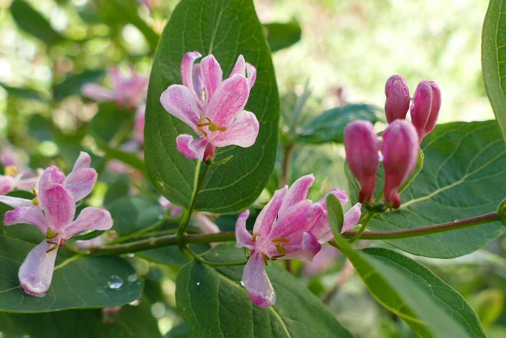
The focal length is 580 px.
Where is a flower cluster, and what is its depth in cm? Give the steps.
Pixel: (286, 234)
Endpoints: (242, 281), (333, 189)
Apparent size = √((333 − 242)² + (281 − 189)²) = 129 px
Physical size ≈ 2.6 cm
Distance from the camera = focal length × physical size / apparent size = 580 × 2.6 / 129 = 11.7 cm
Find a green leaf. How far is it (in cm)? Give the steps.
Pixel: (336, 123)
Endpoints: (296, 140), (375, 107)
Apparent size = √((375 − 296)² + (140 − 107)²) = 86 px
Physical size ≈ 2.7 cm
Distance from the camera = focal length × physical size / apparent size = 580 × 2.7 / 86 = 18.2 cm
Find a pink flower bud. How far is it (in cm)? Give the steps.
Pixel: (398, 158)
Endpoints: (391, 207), (403, 120)
Apparent size = √((403 − 391)² + (207 − 120)²) = 88 px
Physical size ≈ 1.6 cm
Distance from the camera = focal length × physical size / apparent size = 580 × 1.6 / 88 = 10.5 cm
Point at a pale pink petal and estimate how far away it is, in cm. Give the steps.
Pixel: (258, 282)
Endpoints: (251, 255), (266, 307)
Apparent size = √((266 − 251)² + (307 − 255)²) = 54 px
Physical size ≈ 1.1 cm
Distance from the camera = focal length × physical size / apparent size = 580 × 1.1 / 54 = 11.8 cm
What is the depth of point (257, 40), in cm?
13.5
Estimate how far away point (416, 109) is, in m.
0.125
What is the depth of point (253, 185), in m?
0.136
